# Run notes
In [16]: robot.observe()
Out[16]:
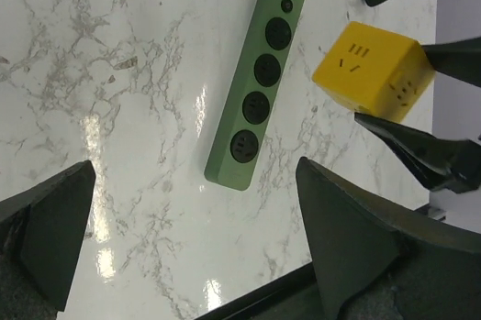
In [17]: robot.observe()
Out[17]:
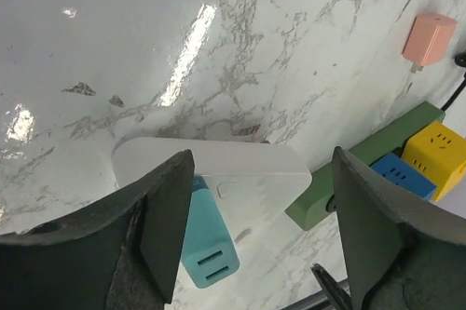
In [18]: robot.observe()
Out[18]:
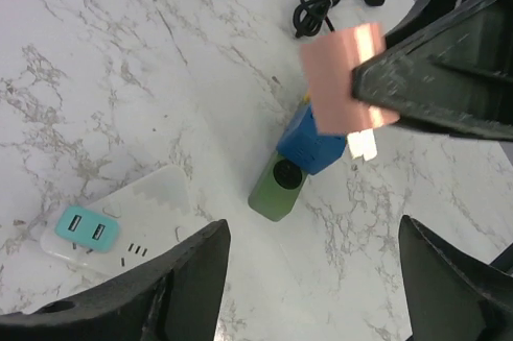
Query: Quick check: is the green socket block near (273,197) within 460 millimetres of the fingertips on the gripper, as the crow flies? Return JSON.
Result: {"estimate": true}
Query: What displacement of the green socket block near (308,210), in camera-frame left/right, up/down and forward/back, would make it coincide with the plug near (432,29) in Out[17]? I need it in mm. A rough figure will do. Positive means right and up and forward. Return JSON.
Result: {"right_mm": 112, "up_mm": 172, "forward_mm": -18}
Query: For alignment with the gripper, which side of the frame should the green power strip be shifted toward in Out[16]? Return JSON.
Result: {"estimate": "left"}
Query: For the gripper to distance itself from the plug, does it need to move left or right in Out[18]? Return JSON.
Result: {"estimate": "right"}
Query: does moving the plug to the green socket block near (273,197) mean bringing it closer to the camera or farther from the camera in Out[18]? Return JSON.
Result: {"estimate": "farther"}
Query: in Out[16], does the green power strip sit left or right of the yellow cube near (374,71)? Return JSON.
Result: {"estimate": "left"}
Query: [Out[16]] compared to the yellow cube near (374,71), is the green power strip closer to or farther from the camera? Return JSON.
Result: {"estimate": "farther"}
